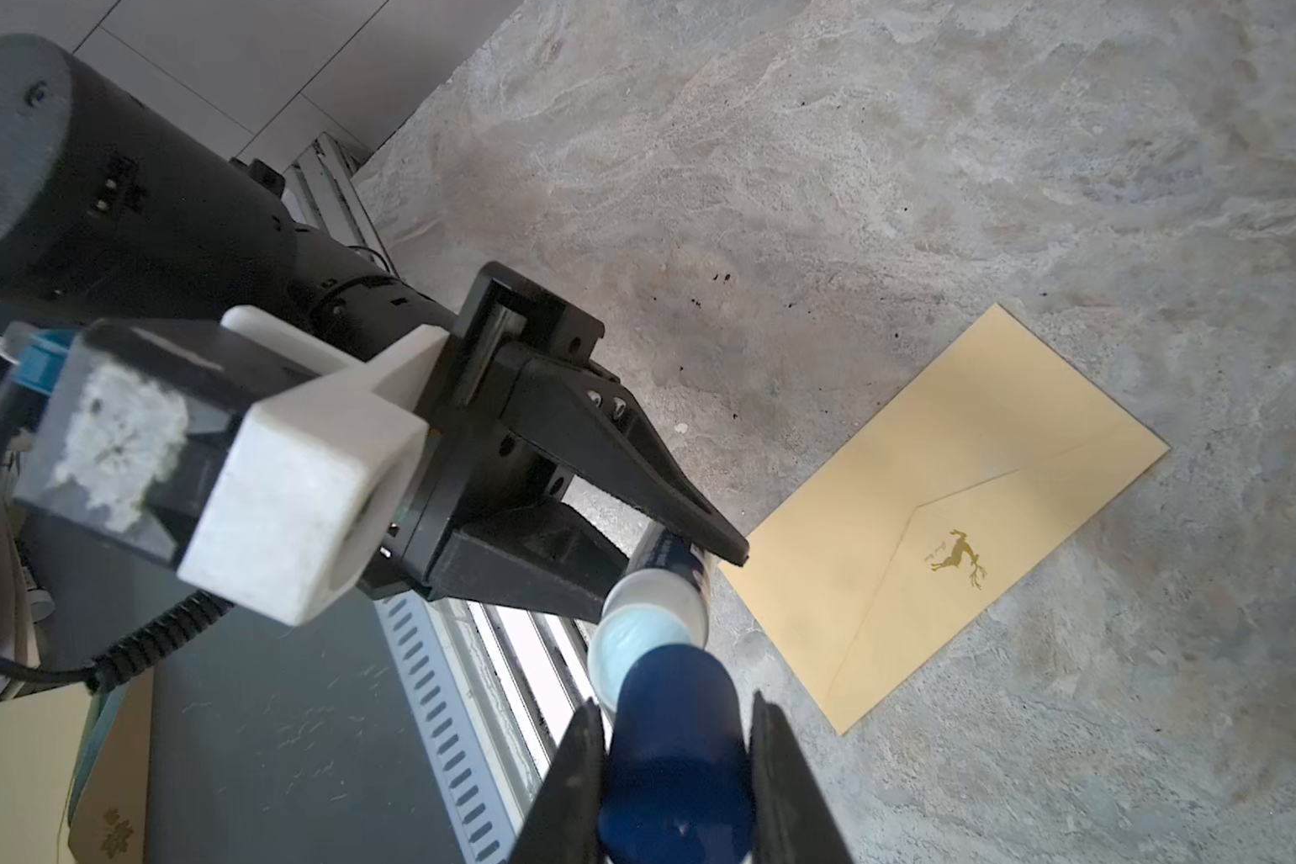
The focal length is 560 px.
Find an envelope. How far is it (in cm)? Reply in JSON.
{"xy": [951, 442], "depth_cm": 32.3}
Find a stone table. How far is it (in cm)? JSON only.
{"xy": [1039, 92], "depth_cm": 35.2}
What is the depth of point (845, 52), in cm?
40.4
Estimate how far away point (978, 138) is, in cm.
35.9
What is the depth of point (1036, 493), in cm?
30.4
